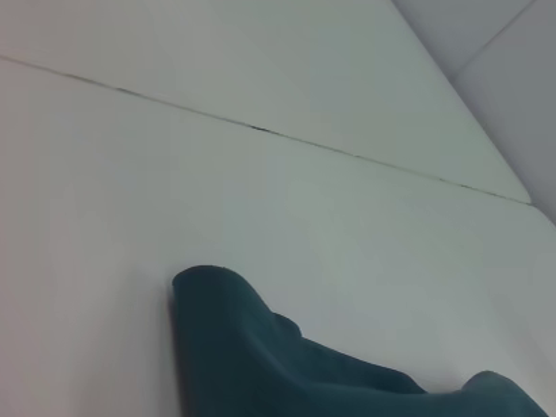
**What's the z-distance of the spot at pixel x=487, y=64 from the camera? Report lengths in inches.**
37.7

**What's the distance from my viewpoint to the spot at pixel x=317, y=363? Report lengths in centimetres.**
37.9

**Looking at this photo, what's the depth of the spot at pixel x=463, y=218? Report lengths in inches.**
27.2

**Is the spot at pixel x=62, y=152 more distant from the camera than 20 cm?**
Yes.

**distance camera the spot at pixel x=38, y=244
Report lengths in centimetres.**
32.1

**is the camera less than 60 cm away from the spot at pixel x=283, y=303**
Yes.

